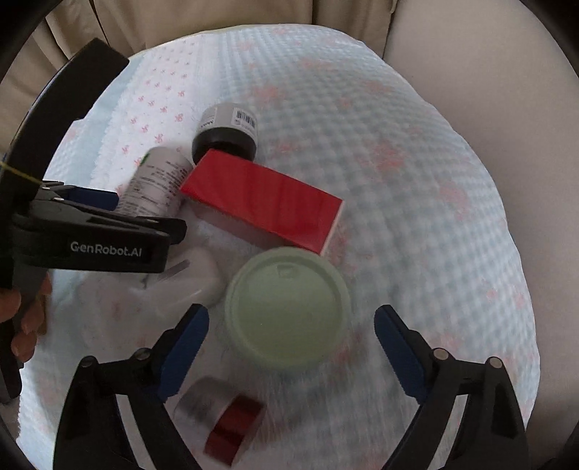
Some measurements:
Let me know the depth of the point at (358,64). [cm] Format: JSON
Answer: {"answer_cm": 25.8}
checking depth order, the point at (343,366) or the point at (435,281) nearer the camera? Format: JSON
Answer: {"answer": "point at (343,366)"}
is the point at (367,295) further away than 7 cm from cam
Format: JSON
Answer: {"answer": true}
